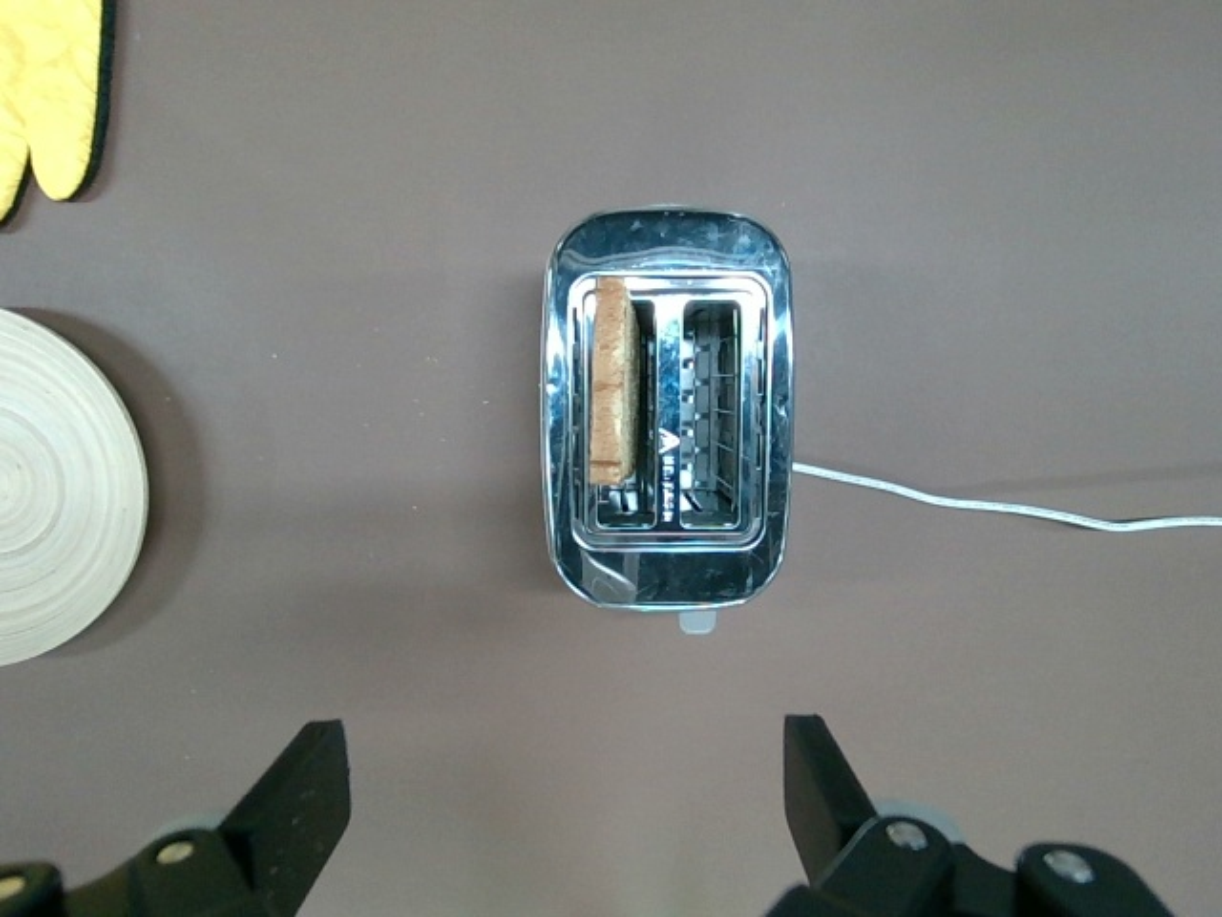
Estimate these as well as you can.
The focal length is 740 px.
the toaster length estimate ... 248 mm
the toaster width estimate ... 153 mm
